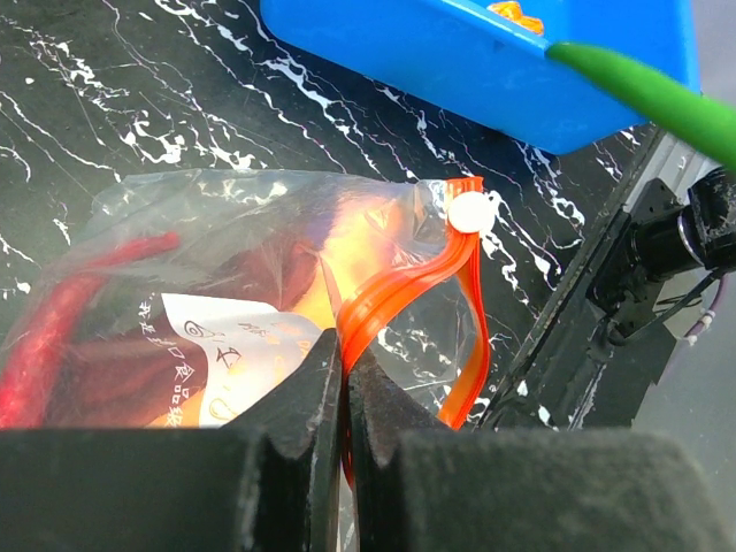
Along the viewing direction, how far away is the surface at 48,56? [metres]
roughly 0.338 m
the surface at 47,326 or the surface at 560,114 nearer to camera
the surface at 47,326
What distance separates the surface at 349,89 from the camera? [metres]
roughly 0.438 m
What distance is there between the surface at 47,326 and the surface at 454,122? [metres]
roughly 0.378 m
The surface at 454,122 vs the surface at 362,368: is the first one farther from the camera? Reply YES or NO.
YES
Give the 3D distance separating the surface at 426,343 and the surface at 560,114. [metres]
roughly 0.234 m
